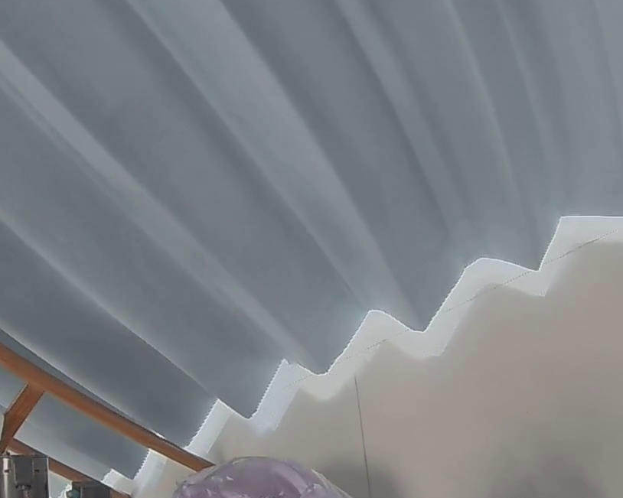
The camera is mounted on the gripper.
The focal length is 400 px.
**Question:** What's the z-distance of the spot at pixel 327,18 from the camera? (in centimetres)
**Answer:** roughly 46.9 centimetres

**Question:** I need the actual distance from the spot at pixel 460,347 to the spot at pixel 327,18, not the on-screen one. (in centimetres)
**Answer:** roughly 50.4 centimetres

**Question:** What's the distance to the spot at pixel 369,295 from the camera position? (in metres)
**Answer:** roughly 0.689 metres

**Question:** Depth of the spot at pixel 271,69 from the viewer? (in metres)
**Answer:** roughly 0.418 metres

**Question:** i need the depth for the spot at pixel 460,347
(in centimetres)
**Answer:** roughly 59.7 centimetres

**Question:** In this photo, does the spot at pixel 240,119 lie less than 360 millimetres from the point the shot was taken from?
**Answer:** no

